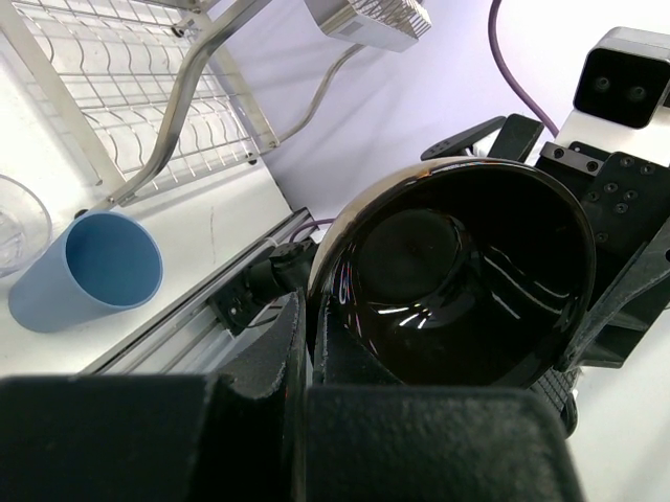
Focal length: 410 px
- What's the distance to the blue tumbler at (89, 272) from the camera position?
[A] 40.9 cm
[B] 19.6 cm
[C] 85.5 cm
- A
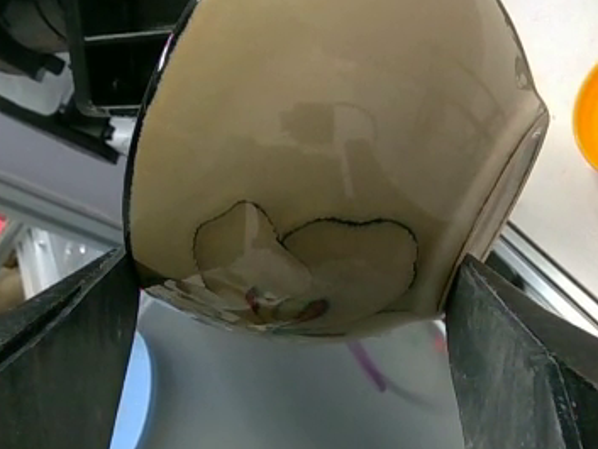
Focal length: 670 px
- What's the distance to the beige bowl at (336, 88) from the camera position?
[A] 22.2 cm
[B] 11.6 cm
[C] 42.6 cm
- B
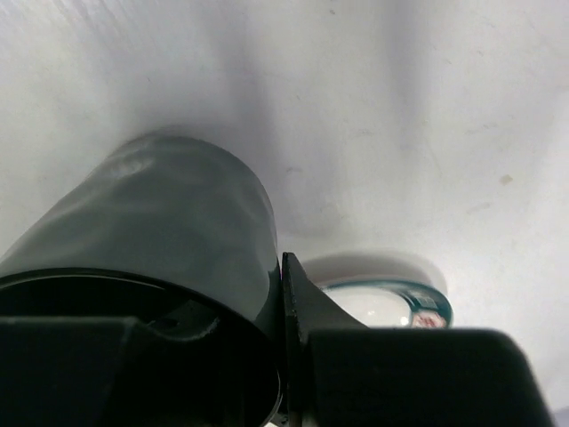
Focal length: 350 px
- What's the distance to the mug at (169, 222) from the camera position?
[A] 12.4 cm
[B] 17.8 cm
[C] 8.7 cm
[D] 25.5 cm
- C
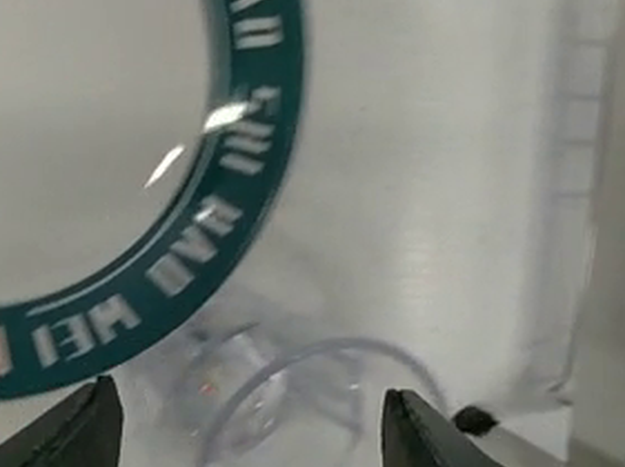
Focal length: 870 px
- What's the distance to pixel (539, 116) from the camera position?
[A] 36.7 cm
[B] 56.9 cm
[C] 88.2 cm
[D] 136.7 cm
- A
